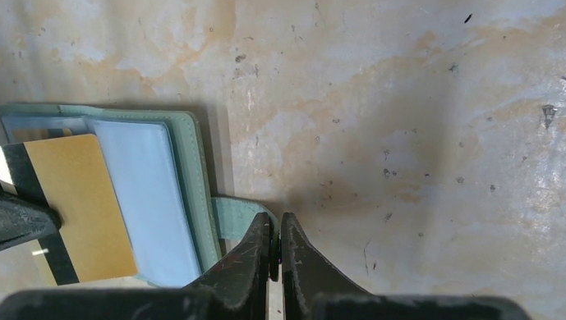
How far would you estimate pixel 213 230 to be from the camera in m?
0.166

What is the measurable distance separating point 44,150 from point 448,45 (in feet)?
0.620

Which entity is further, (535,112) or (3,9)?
(3,9)

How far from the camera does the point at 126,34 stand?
0.544 feet

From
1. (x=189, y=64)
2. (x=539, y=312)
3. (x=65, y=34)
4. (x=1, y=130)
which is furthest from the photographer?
(x=1, y=130)

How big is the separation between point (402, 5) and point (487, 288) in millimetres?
104

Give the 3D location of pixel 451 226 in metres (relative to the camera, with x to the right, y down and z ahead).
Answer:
(0.061, 0.024, 0.126)

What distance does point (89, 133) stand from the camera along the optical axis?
0.181 meters

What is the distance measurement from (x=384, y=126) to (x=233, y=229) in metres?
0.084

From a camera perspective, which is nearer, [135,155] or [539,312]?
[539,312]

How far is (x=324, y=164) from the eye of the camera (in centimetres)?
14.1

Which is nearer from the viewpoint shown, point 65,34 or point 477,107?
point 477,107

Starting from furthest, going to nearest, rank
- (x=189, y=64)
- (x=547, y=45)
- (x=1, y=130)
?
(x=1, y=130) > (x=189, y=64) > (x=547, y=45)

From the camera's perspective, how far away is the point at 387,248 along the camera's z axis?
5.49 inches

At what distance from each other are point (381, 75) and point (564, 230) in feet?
0.255

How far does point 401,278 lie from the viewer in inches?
5.54

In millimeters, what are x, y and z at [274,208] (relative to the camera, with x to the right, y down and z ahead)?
(-4, 21, 157)

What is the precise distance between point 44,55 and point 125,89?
6.0cm

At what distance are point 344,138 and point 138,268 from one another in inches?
5.66

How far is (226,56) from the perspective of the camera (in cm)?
14.6

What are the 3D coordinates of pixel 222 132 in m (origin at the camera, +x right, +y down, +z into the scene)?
(-0.027, -0.012, 0.158)

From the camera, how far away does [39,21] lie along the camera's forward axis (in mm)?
189

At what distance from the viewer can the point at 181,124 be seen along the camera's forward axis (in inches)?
5.98
